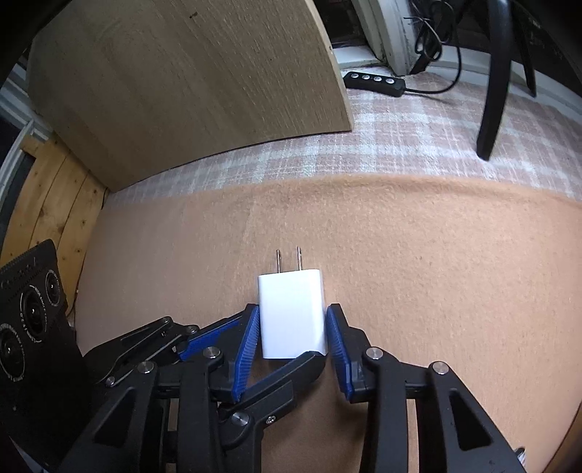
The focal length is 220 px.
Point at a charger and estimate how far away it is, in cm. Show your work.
Location: (291, 316)
Opposite edges: (258, 305), (324, 301)
Span in pixels = √((324 − 258)² + (305 − 301)²) = 66 px
True span ≈ 3.6 cm
Depth = focal length × true span ÷ span in pixels = 220 × 3.6 ÷ 66 = 12.0 cm
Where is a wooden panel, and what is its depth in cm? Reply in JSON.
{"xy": [189, 87], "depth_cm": 16.0}
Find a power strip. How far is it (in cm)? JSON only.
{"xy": [374, 81], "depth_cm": 17.7}
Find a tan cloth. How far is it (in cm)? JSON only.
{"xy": [436, 254], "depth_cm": 12.0}
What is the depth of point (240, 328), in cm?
9.6
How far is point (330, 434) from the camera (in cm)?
10.2
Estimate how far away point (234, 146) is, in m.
0.234
